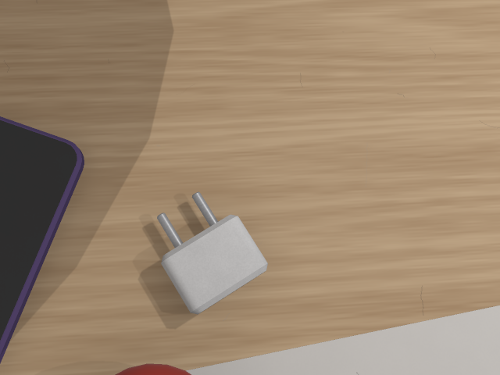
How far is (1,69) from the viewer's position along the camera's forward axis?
11.04 inches

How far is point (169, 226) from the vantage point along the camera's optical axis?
0.258 meters

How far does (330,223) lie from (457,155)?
0.076m

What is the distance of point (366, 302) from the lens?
0.267m

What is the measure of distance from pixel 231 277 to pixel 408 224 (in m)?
0.093

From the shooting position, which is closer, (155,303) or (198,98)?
(155,303)

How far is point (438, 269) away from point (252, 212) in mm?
95

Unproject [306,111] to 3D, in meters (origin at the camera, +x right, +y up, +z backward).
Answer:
(0.029, 0.039, -0.286)

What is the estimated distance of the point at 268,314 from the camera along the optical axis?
263 mm

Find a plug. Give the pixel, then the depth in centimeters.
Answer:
[211, 259], 24.9 centimeters

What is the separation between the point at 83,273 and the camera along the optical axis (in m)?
0.262

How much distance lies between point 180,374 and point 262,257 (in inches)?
2.46

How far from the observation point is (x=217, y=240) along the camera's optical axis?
25.1 cm

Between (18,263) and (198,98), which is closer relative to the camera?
(18,263)

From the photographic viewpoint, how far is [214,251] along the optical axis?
0.250 meters

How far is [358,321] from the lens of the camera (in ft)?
0.868

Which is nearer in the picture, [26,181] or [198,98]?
[26,181]

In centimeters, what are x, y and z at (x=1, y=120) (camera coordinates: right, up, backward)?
(-11.8, 3.2, -26.6)
